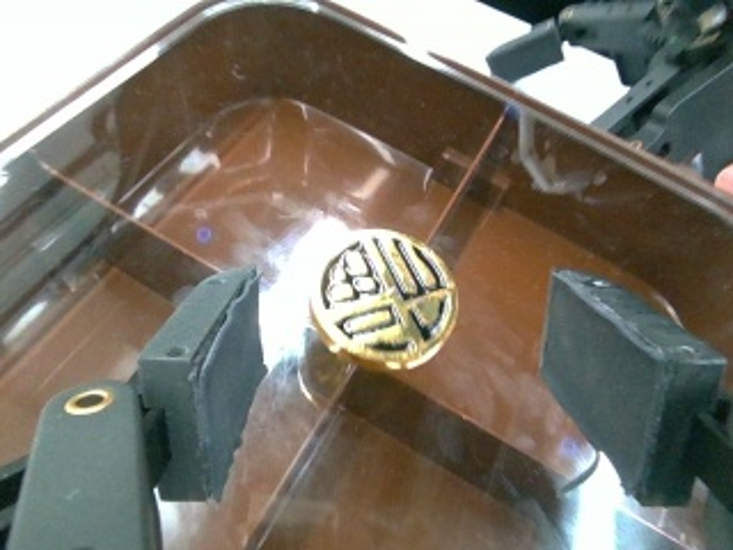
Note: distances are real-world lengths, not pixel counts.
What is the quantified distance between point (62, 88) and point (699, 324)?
0.318 metres

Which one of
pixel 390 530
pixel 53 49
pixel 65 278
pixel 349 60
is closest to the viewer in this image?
pixel 390 530

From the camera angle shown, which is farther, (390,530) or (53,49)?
(53,49)

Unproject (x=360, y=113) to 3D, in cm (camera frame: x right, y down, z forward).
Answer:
(-0.3, -7.7, 23.7)

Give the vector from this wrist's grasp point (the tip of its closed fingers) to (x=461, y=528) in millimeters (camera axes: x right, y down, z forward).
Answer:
(25, 80, 57)

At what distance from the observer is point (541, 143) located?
8.02 inches

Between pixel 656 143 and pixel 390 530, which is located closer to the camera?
pixel 390 530

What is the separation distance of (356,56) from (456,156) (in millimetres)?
63

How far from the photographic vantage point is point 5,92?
242 millimetres

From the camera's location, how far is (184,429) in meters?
0.069

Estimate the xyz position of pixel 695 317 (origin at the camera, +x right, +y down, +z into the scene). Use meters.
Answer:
(0.137, 0.018, 0.208)

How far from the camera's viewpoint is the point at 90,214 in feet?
0.618

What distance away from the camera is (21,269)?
180mm

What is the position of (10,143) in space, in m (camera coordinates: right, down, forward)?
(-0.117, -0.043, 0.160)

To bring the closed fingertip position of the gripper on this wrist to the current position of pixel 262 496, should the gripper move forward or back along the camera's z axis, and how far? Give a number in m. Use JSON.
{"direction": "forward", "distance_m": 0.052}

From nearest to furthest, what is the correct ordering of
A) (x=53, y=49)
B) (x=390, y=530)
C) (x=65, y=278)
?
(x=390, y=530) → (x=65, y=278) → (x=53, y=49)

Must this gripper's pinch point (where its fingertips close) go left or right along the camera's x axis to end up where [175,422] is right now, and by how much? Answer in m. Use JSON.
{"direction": "left", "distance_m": 0.035}

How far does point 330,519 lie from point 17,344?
12.8 cm

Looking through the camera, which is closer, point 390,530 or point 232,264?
point 390,530

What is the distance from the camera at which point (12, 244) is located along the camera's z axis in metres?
0.174

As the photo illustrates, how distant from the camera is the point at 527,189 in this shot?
0.223 meters

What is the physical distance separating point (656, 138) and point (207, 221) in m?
0.190

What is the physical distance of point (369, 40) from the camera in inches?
8.14

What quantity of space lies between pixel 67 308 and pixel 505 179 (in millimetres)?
189

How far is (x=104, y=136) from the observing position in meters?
0.186

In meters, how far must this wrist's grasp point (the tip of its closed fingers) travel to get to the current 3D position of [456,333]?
0.094
